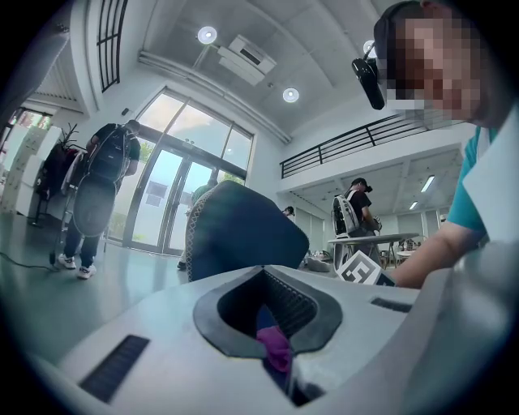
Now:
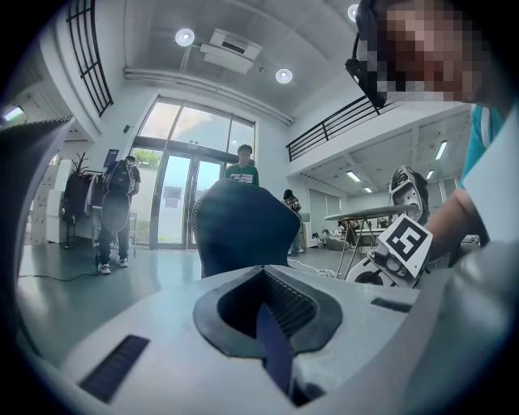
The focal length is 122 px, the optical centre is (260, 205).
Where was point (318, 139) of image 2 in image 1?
[312, 161]
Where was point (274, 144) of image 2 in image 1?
[269, 159]
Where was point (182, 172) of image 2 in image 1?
[171, 170]
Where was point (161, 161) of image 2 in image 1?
[152, 154]
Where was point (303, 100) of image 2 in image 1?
[304, 122]
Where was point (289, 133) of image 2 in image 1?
[285, 151]
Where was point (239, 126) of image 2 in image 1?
[238, 135]
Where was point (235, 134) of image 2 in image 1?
[232, 142]
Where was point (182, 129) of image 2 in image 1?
[180, 127]
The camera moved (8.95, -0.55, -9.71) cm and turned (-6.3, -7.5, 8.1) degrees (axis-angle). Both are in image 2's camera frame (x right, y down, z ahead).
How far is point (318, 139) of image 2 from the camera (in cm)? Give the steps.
In image 1: (312, 161)
Lens distortion: too large to triangulate
Estimated depth ≈ 325.1 cm
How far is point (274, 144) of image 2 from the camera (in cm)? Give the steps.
In image 1: (269, 159)
Lens distortion: small
Without the rotation = (269, 159) rotated by (6.3, 7.5, -8.1) degrees = (278, 140)
Disparity in x = 278 - 274 = 4 px, too small to triangulate
Estimated depth ≈ 404.5 cm
